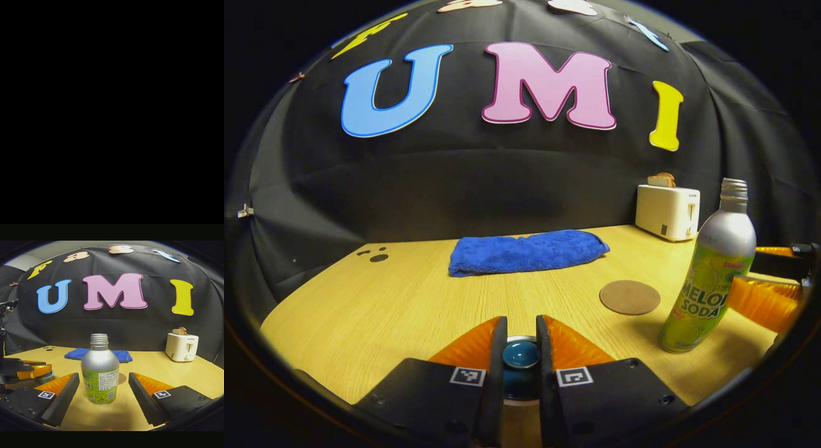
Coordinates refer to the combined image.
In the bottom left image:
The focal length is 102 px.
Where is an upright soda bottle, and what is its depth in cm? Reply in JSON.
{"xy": [100, 370], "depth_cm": 16.4}
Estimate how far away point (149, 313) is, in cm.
54.8
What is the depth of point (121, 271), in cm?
49.6
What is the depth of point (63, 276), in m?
0.596
